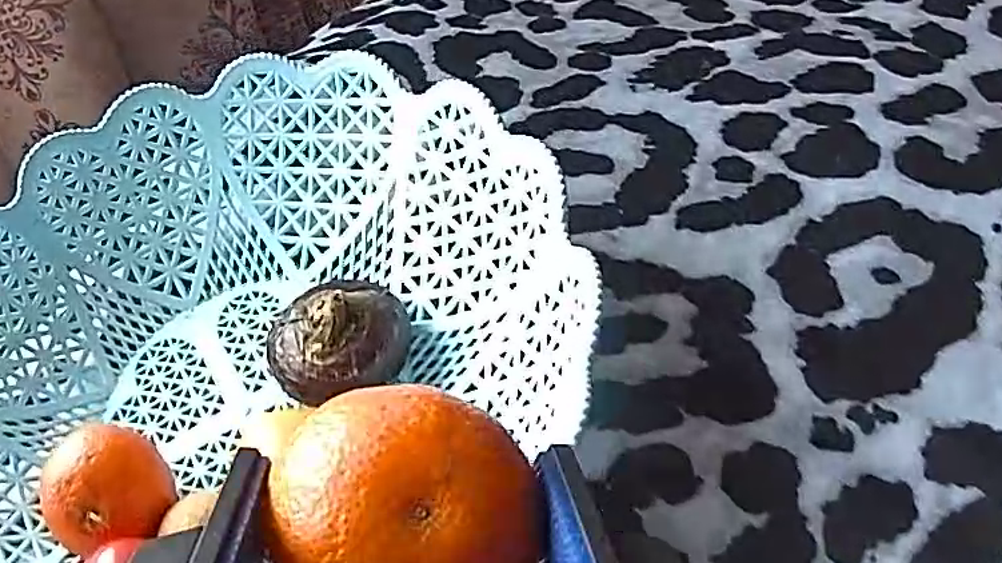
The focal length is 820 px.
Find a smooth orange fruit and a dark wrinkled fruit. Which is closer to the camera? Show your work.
Smooth orange fruit: at (407, 519), depth ≈ 10.0 cm
Dark wrinkled fruit: at (340, 338), depth ≈ 23.2 cm
Compare the depths: 10.0 < 23.2
Closer to the camera: smooth orange fruit
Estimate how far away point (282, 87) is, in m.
0.281
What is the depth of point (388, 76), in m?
0.264
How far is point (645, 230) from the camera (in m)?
0.266
